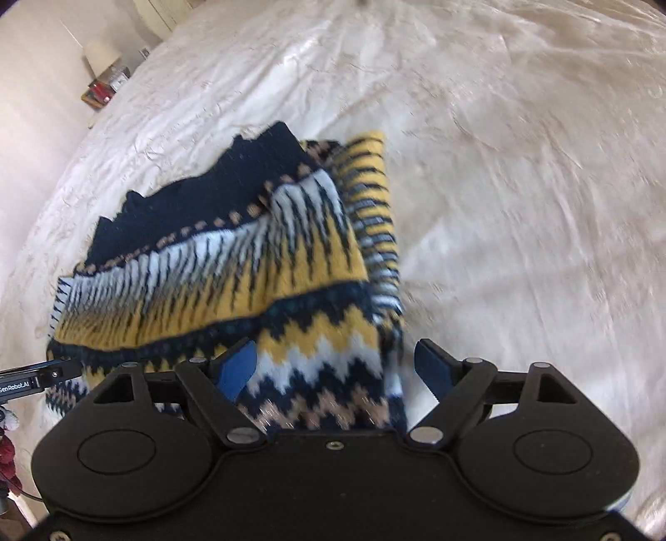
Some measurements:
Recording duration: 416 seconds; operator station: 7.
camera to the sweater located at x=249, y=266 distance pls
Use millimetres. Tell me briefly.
Roughly 205 millimetres.
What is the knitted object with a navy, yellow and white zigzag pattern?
It is a folded sweater.
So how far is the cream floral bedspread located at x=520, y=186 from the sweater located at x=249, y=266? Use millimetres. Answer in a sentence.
My estimate is 185 millimetres.
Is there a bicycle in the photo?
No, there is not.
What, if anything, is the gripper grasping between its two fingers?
The gripper's fingers are open and do not appear to be grasping anything.
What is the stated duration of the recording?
The stated duration of the recording is 416 seconds.
